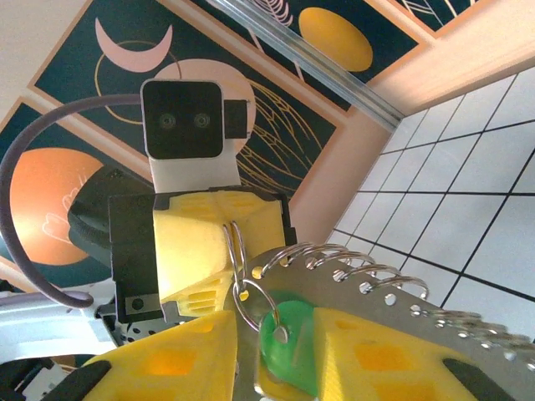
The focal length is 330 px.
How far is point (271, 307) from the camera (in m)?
0.103
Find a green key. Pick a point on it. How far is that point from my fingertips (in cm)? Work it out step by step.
Where the fingertips would meet: at (274, 325), depth ≈ 9.3 cm
Green key: at (287, 344), depth ≈ 9.3 cm
Forward = object depth − fingertip depth = 9.3 − 9.3 = 0.0 cm
Right of the fingertips ≈ 0.4 cm
Down from the fingertips ≈ 0.5 cm
Distance = √(forward² + right² + down²) = √(0.0² + 0.4² + 0.5²) = 0.6 cm
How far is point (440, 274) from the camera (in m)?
0.374
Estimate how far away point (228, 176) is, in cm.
19.2
